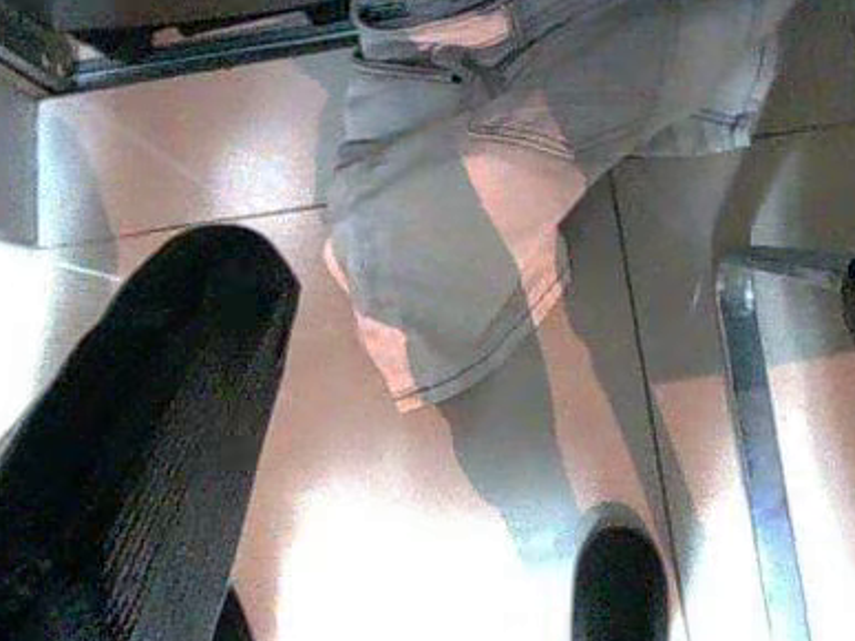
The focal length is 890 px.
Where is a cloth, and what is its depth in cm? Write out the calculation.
Position in the image: (507, 80)
Edges: (329, 219), (771, 77)
Size in the image = sqrt((771 - 329)^2 + (219 - 77)^2) = 464 px
Real size: about 33.0 cm
Depth = focal length * real size / size in the image = 890 * 33.0 / 464 = 63.3 cm
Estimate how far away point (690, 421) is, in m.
0.640
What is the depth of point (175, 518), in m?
0.069
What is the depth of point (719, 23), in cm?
59.4
